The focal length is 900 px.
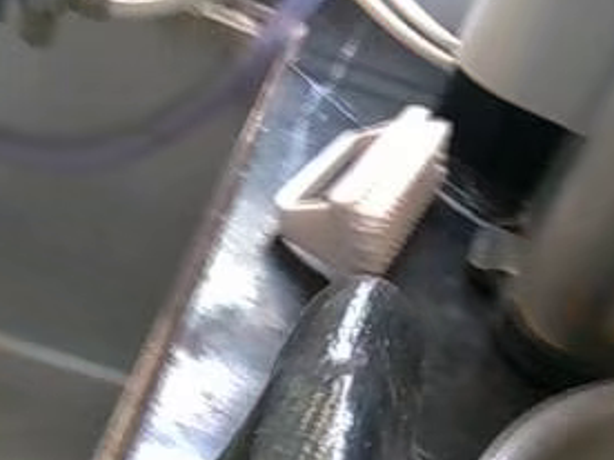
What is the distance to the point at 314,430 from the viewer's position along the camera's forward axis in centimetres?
6.6

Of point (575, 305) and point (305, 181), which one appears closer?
point (575, 305)

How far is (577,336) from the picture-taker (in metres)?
0.234

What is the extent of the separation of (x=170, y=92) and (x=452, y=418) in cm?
25.3

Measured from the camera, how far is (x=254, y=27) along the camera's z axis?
1.323 ft

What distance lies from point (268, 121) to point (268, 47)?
0.283 ft

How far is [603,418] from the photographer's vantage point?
0.175 metres

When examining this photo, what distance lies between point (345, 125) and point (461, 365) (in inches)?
4.95

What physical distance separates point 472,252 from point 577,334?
55mm

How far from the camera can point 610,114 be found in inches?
9.31

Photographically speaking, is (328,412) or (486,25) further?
(486,25)

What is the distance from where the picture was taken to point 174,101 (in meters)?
0.424

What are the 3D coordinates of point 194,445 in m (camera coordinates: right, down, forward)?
(-0.023, 0.044, 0.184)

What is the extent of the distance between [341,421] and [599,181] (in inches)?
7.22

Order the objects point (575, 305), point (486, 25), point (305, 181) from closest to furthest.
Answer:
point (575, 305) → point (305, 181) → point (486, 25)

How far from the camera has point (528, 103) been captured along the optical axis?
0.323m

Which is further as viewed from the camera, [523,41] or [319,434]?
[523,41]

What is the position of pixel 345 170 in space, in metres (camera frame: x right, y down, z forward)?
(0.014, -0.020, 0.297)

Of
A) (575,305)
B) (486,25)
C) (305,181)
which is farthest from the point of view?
(486,25)

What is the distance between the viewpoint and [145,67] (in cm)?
41.8

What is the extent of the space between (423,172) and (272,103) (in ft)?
0.257

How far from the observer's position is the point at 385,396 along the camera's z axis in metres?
0.073

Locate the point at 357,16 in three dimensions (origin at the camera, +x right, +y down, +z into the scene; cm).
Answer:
(2.5, -10.0, 42.6)
